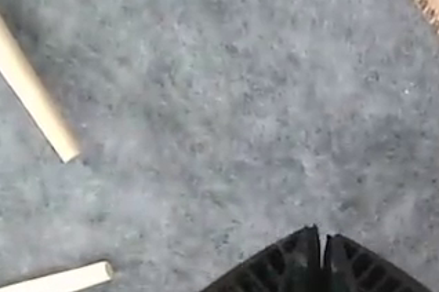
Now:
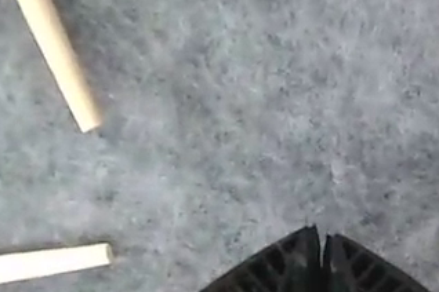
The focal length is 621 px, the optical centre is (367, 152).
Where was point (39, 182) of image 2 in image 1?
[36, 213]
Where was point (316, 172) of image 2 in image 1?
[289, 168]
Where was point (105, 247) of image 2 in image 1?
[104, 264]
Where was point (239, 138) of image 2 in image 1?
[212, 146]
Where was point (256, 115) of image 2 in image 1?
[224, 122]
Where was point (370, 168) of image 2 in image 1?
[340, 156]
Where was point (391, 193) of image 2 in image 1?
[363, 177]
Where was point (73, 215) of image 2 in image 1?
[71, 239]
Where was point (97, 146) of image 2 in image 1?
[83, 173]
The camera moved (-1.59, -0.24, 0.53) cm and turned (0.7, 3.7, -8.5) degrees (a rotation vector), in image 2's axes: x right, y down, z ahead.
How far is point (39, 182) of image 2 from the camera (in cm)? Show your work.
Same point in image 1: (36, 213)
Lens distortion: small
Corrected for the turn = (36, 213) rotated by (-0.7, -3.7, 8.5) degrees = (-24, 169)
Parallax in x = -24 - 39 = -63 px
Pixels from centre = -24 - 367 = -391 px
Depth = (focal length × move right - pixels from centre × move ahead) / parallax = (621 × (-1.59) - (-391) × 0.53) / (-63) = (-987.39 - (-207.23)) / (-63) = -780.16 / (-63) = 12.4 cm
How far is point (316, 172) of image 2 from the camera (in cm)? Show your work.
Same point in image 1: (289, 168)
Lens distortion: small
Corrected for the turn = (289, 168) rotated by (-0.7, -3.7, 8.5) degrees = (246, 161)
Parallax in x = 246 - 316 = -70 px
Pixels from centre = 246 - 367 = -121 px
Depth = (focal length × move right - pixels from centre × move ahead) / parallax = (621 × (-1.59) - (-121) × 0.53) / (-70) = (-987.39 - (-64.13)) / (-70) = -923.26 / (-70) = 13.2 cm
